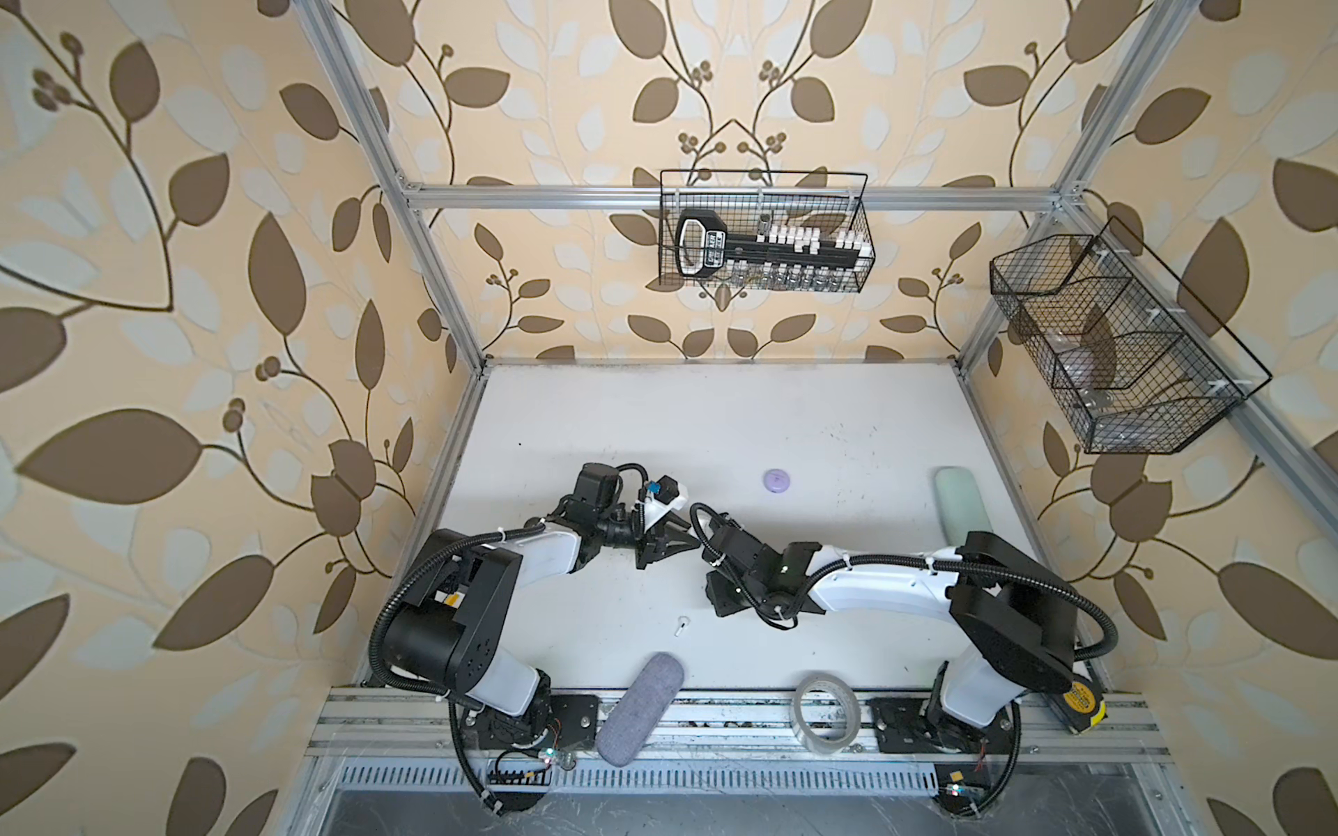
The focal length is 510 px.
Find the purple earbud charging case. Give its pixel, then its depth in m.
(775, 481), 1.003 m
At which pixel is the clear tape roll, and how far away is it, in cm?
(826, 710), 76.6 cm
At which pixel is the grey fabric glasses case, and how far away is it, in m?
(635, 715), 0.729 m
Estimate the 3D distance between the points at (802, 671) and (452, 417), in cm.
91.1
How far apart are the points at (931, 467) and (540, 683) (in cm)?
81.3
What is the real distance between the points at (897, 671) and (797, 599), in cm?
34.2
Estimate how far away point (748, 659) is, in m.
0.82
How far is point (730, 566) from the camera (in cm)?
67.0
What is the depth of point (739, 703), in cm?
77.9
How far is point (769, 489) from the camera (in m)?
1.00
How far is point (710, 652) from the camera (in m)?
0.82
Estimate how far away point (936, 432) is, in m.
1.10
